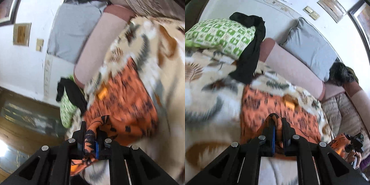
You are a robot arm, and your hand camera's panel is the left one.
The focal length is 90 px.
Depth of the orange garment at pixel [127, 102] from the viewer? 25.5 centimetres
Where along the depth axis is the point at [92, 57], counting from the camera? 60.6 centimetres
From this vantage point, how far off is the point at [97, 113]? 43.1 centimetres
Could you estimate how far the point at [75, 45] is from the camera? 65.4 centimetres
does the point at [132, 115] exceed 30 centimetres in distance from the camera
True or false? false
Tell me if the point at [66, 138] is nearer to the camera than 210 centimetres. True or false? true
